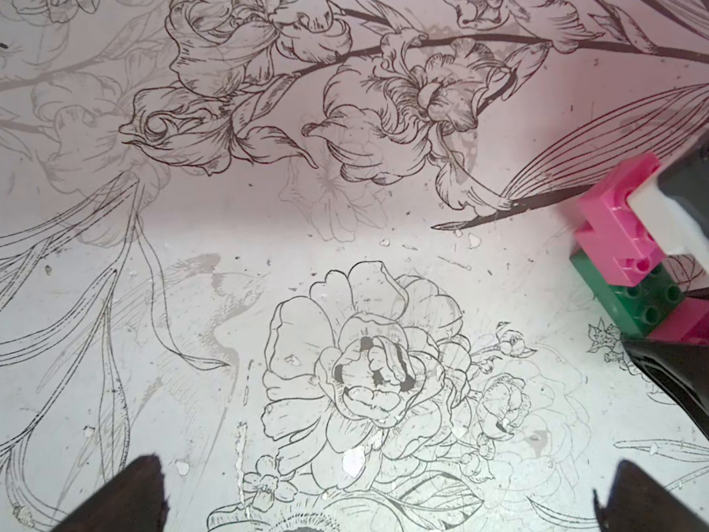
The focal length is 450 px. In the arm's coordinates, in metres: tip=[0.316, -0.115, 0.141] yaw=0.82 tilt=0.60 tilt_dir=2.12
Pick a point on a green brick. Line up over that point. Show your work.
Green brick: pixel (633, 303)
Going straight down, the gripper lands at: (339, 370)
Offset right in the image ≈ 0.143 m
Offset up in the image ≈ 0.030 m
Image right, in the arm's axes = (cos(yaw), sin(yaw)) = (cos(0.82), sin(0.82)) = (0.682, 0.731)
Image up, in the arm's axes = (-sin(yaw), cos(yaw)) = (-0.731, 0.682)
Move = offset right * image right + offset up * image up = 0.143 * (0.682, 0.731) + 0.030 * (-0.731, 0.682) = (0.076, 0.125) m
Goal = tip + move = (0.316, -0.115) + (0.076, 0.125) = (0.392, 0.010) m
Length of the move = sqrt(0.076^2 + 0.125^2) = 0.146 m
Lined up already (within 0.02 m)? 0.146 >= 0.02, so no
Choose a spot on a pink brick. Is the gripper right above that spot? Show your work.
Pink brick: pixel (616, 227)
Going straight down, the gripper lands at: (339, 370)
Offset right in the image ≈ 0.115 m
Offset up in the image ≈ 0.062 m
Image right, in the arm's axes = (cos(yaw), sin(yaw)) = (cos(0.82), sin(0.82)) = (0.682, 0.731)
Image up, in the arm's axes = (-sin(yaw), cos(yaw)) = (-0.731, 0.682)
Move = offset right * image right + offset up * image up = 0.115 * (0.682, 0.731) + 0.062 * (-0.731, 0.682) = (0.033, 0.126) m
Goal = tip + move = (0.316, -0.115) + (0.033, 0.126) = (0.349, 0.011) m
Length of the move = sqrt(0.033^2 + 0.126^2) = 0.130 m
Lined up (within 0.02 m)? 0.130 >= 0.02, so no
